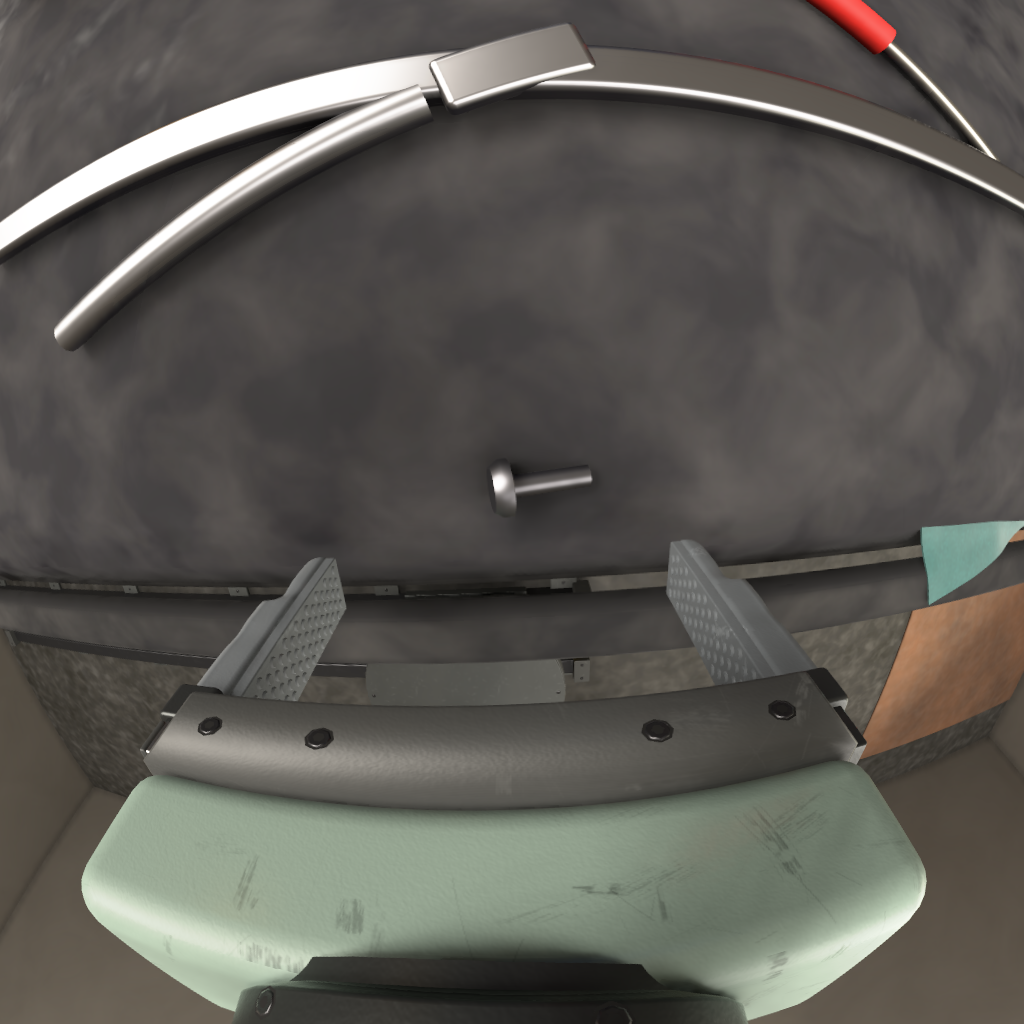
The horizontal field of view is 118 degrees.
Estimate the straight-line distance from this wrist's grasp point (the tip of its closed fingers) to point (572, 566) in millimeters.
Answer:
50

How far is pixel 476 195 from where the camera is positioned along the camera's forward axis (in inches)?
5.42

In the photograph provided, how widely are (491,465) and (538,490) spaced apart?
18mm

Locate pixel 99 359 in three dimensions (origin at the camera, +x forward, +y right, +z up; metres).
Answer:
(0.152, -0.173, 0.064)

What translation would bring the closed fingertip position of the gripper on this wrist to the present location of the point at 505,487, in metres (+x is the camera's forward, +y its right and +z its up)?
(-0.006, 0.001, 0.029)

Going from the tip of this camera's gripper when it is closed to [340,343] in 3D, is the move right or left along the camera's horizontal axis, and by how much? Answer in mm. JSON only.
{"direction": "left", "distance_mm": 55}

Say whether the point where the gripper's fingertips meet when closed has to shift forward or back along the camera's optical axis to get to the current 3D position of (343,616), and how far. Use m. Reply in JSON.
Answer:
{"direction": "forward", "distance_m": 0.035}

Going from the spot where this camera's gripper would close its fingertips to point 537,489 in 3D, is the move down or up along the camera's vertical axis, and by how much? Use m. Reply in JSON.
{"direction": "up", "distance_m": 0.029}

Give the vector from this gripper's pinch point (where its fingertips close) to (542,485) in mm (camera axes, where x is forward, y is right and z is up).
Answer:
(2, 13, 30)

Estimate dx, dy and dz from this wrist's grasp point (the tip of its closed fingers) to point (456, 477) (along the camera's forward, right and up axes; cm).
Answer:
(0.9, -1.6, 3.4)

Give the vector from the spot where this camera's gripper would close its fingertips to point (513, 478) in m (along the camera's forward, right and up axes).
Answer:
(0.001, 0.004, 0.033)

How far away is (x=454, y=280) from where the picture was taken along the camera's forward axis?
14.8cm

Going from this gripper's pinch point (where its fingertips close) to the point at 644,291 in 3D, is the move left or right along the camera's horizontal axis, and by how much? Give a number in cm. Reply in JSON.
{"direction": "right", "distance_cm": 4.7}

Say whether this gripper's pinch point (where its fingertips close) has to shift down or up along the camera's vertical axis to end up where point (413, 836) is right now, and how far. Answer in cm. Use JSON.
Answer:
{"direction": "down", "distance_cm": 1.7}

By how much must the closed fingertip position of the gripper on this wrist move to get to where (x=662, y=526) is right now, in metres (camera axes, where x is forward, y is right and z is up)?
(0.021, 0.060, 0.016)

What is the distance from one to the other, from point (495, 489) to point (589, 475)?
0.033 meters

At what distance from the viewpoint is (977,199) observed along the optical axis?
123 millimetres

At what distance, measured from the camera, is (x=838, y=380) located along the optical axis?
0.517 feet

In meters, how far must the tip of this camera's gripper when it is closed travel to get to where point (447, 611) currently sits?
0.046
